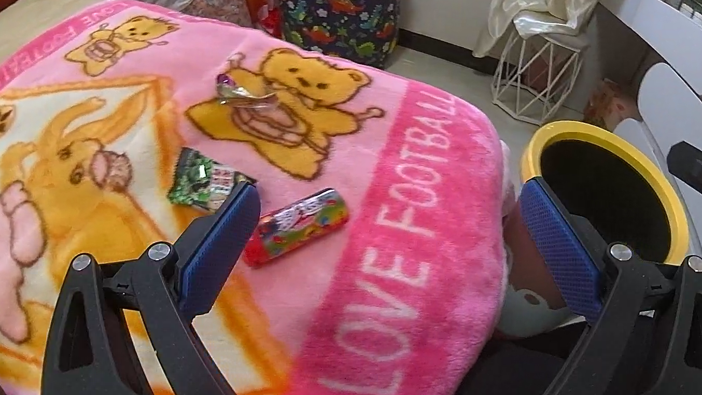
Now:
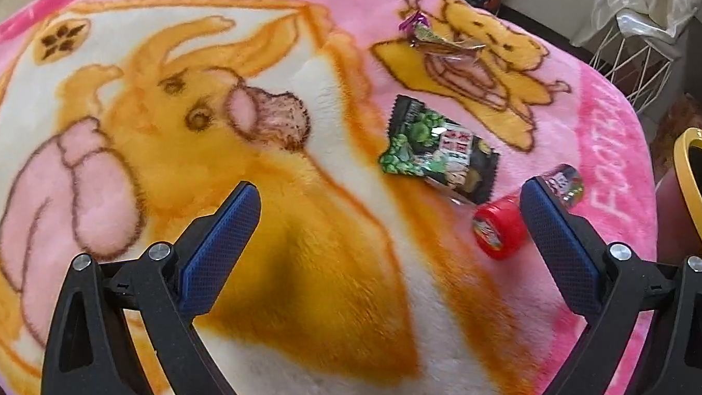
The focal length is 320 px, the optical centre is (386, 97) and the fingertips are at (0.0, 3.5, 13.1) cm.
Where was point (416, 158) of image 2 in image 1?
[192, 192]
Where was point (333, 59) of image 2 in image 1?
[156, 124]
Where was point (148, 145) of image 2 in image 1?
[49, 196]
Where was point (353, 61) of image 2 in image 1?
[170, 124]
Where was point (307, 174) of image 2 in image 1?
[127, 207]
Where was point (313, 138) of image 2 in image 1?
[133, 183]
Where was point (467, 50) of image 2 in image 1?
[262, 99]
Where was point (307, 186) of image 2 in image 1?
[126, 215]
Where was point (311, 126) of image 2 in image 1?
[133, 175]
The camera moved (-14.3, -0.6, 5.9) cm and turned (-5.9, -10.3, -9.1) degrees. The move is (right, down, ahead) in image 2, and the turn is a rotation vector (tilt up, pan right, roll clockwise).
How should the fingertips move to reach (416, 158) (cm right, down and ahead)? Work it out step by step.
Match in image 1: (192, 192)
Lens distortion: too large to triangulate
Depth by eye ≈ 18.9 cm
Right of the camera = (x - centre x) · depth / focal length = (416 - 386) · 18.9 / 320 = 1.8 cm
Down from the camera = (y - centre y) · depth / focal length = (158 - 97) · 18.9 / 320 = 3.6 cm
Offset = (right, down, depth) - fingertips = (1.8, 3.6, 18.9) - (0.0, 3.5, 13.1) = (1.8, 0.1, 5.8) cm
Between the fingers? no
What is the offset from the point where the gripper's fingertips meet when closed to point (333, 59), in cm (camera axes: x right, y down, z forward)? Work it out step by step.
Match in image 1: (156, 124)
Lens distortion: too large to triangulate
Depth by eye ≈ 24.3 cm
Right of the camera = (x - centre x) · depth / focal length = (333 - 386) · 24.3 / 320 = -4.0 cm
Down from the camera = (y - centre y) · depth / focal length = (59 - 97) · 24.3 / 320 = -2.9 cm
Offset = (right, down, depth) - fingertips = (-4.0, -2.9, 24.3) - (0.0, 3.5, 13.1) = (-4.0, -6.4, 11.2) cm
Between the fingers? no
